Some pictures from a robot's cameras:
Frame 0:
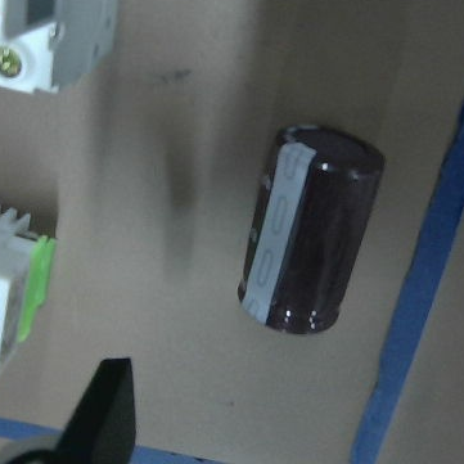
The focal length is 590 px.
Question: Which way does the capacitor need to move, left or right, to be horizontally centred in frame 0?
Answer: Left

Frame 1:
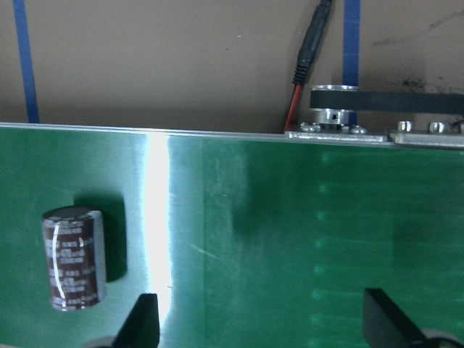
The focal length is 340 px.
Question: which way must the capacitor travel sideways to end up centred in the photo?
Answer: Right

